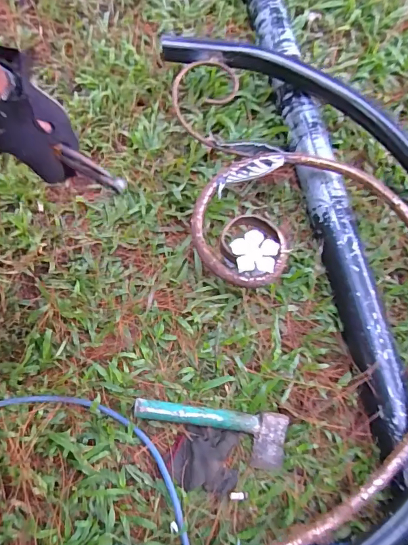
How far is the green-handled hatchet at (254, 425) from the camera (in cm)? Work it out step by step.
Edge pixels: (134, 413), (285, 436)
Actual size ≈ 25.5 cm
Size in the image = √((285 − 134)² + (436 − 413)²) = 153 px
Focal length ≈ 420 px
Distance = focal length × actual size ÷ size in the image = 420 × 25.5 ÷ 153 = 70.0 cm
